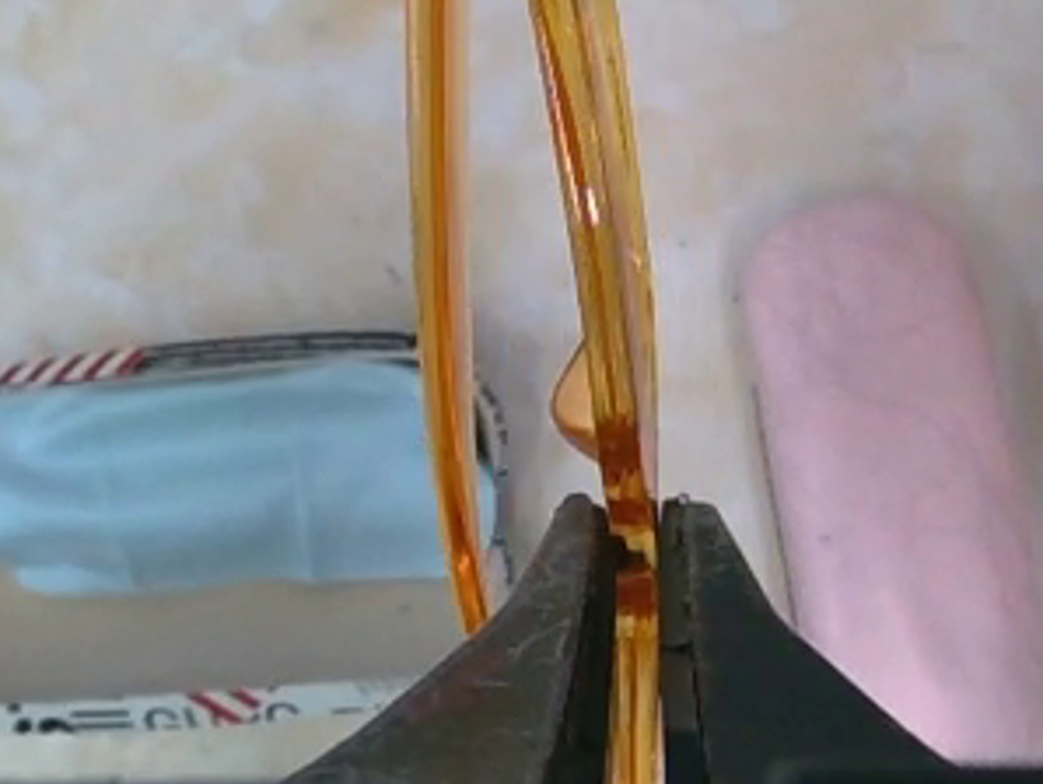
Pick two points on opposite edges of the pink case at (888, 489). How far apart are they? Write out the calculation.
True span ≈ 6.0 cm
Opposite edges: (778, 510), (1015, 466)
Span in pixels = √((1015 - 778)² + (510 - 466)²) = 241 px
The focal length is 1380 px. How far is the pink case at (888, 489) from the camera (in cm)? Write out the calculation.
Depth = focal length · true span / span in pixels = 1380 · 6.0 / 241 = 34.4 cm
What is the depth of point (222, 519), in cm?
36.2
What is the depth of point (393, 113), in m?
0.406
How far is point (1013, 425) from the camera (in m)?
0.372
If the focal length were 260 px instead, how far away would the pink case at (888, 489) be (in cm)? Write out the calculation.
Depth = focal length · true span / span in pixels = 260 · 6.0 / 241 = 6.5 cm
